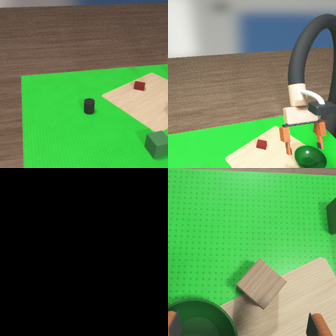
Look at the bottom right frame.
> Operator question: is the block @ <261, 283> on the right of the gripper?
yes
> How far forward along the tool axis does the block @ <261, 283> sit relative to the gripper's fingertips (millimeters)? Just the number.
86
